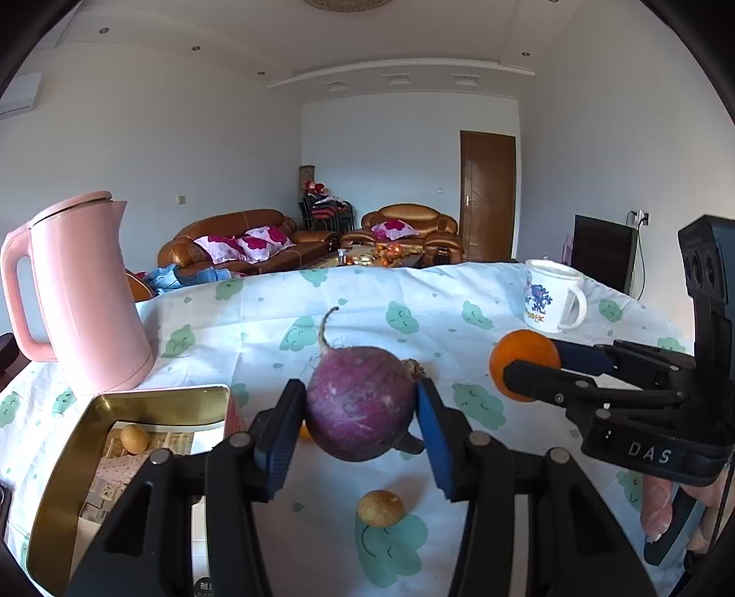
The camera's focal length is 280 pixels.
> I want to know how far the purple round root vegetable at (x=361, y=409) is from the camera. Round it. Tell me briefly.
Roughly 0.1m.
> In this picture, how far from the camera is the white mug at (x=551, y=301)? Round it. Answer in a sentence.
It's about 0.3m away.
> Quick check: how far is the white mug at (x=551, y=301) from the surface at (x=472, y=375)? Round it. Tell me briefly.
About 0.2m, straight-line.
